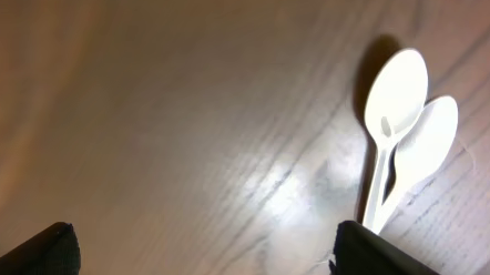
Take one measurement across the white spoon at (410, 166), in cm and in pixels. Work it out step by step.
True size ~ 9.5 cm
Edge pixels: (376, 215), (456, 103)
Apparent size = sqrt((456 - 376)**2 + (215 - 103)**2) = 138 px
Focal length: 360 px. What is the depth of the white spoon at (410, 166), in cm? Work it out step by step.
Depth = focal length * true size / apparent size = 360 * 9.5 / 138 = 24.8 cm
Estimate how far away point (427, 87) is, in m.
0.236
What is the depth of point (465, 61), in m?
0.231
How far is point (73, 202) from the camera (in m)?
0.262
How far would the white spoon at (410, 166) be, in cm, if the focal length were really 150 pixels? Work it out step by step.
Depth = focal length * true size / apparent size = 150 * 9.5 / 138 = 10.3 cm
